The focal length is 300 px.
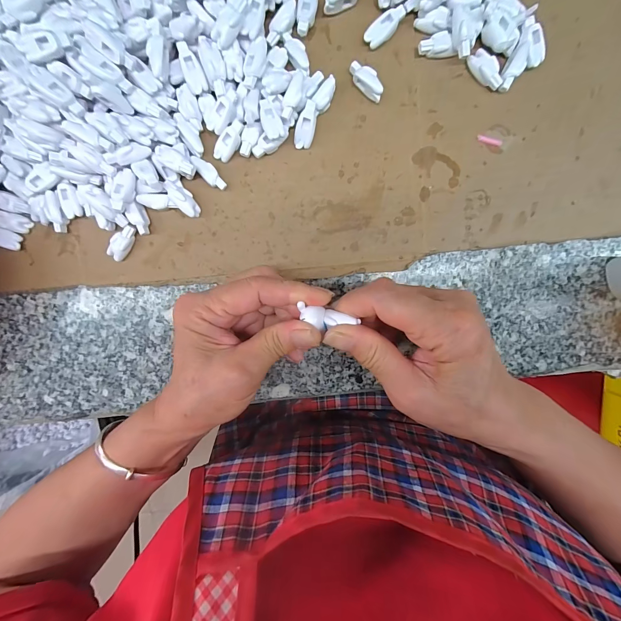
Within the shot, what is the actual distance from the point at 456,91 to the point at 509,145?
2.18 inches

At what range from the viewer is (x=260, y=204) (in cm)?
22.2

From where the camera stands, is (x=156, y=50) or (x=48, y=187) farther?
(x=48, y=187)

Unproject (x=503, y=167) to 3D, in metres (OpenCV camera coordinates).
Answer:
(0.142, -0.106, 0.219)

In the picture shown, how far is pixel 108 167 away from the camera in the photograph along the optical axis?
197 mm

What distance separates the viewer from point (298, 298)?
174 mm

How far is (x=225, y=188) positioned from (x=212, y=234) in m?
0.035

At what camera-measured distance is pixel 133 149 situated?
7.74 inches

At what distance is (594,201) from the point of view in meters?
0.221

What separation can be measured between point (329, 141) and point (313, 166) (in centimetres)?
2.1

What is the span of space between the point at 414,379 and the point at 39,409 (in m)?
0.295

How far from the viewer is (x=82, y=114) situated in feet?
0.607

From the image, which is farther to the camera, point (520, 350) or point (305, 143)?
point (520, 350)

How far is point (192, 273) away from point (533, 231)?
0.861 feet

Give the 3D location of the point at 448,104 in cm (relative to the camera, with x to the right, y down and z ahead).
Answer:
(9.9, -14.8, 21.4)

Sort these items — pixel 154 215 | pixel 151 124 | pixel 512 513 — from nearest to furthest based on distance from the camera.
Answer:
pixel 512 513 < pixel 151 124 < pixel 154 215

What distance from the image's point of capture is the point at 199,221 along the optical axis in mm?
223

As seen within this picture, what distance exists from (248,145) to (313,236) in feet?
0.255

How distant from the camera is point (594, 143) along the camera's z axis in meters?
0.217

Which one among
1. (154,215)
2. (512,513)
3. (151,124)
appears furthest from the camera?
(154,215)

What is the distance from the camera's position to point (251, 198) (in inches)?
8.73

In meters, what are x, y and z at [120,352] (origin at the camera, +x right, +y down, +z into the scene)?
(-0.153, 0.034, 0.239)

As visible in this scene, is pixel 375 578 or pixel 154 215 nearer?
pixel 375 578
